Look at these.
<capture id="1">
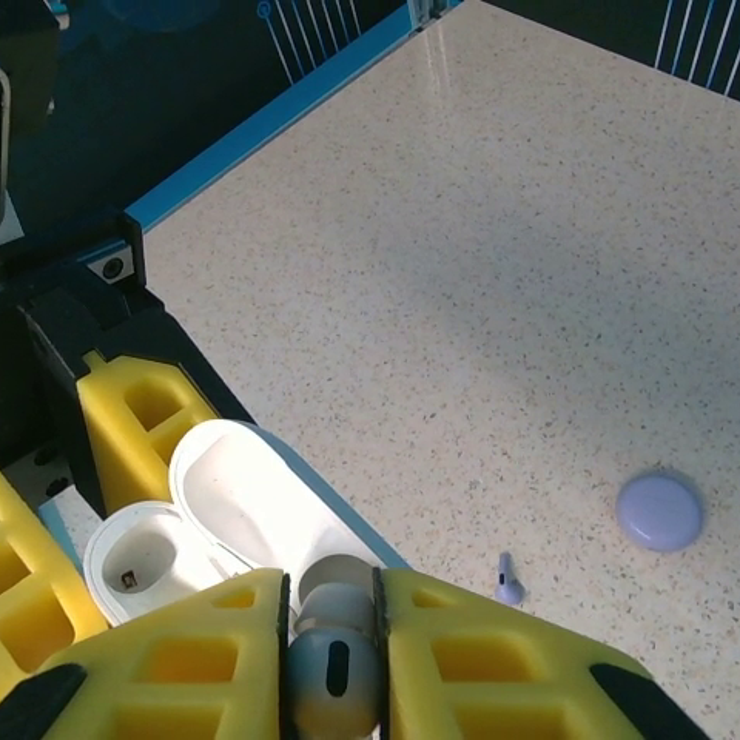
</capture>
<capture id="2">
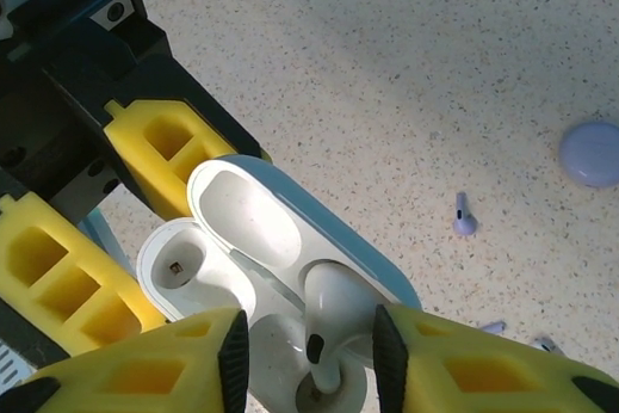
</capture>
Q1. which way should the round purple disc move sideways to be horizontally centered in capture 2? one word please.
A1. left

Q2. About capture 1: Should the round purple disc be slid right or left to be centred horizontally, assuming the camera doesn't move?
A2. left

